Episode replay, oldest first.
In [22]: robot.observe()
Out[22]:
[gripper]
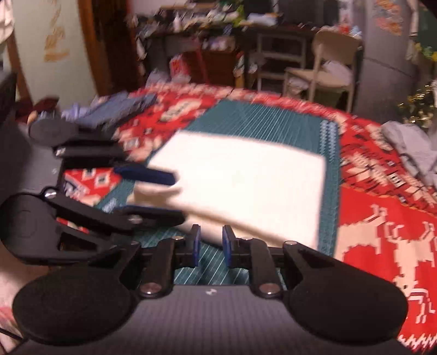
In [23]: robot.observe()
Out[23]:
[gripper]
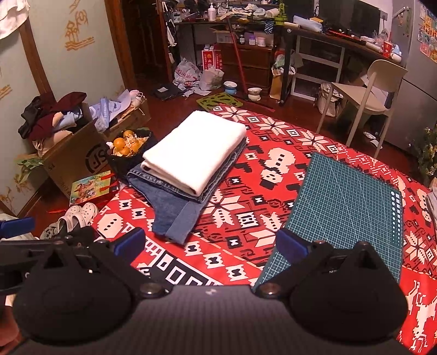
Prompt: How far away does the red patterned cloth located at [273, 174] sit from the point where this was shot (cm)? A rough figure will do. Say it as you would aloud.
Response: Forty-five centimetres

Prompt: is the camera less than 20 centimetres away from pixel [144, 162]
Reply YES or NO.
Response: NO

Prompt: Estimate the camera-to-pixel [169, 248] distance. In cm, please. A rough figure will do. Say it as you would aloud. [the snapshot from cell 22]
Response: Nine centimetres

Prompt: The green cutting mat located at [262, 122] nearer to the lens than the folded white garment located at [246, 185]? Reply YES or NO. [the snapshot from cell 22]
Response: NO

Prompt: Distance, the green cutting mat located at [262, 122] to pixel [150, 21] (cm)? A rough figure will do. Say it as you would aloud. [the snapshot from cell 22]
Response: Two hundred thirty-nine centimetres

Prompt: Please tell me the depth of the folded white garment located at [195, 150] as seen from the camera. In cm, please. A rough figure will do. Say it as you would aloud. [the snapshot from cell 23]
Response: Forty-one centimetres

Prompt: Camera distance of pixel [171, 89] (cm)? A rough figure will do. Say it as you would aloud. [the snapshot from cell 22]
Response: Sixty-two centimetres

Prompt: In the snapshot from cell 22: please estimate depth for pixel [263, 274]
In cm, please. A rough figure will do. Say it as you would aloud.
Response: Six centimetres

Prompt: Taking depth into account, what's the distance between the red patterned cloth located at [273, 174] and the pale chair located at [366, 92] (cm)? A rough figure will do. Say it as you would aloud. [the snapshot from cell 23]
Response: Eighty-nine centimetres

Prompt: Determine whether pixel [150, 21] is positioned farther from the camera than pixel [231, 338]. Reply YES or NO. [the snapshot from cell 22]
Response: YES

